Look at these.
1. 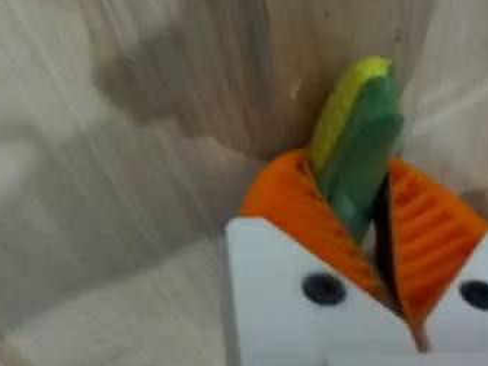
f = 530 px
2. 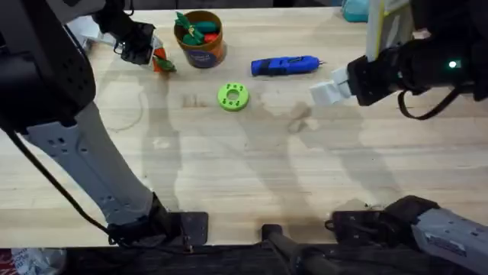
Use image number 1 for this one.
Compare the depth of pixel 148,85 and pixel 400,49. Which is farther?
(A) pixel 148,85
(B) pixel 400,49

B

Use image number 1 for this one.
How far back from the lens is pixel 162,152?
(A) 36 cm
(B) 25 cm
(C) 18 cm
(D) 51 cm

C

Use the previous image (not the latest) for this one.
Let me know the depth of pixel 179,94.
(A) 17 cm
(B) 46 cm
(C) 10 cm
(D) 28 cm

A

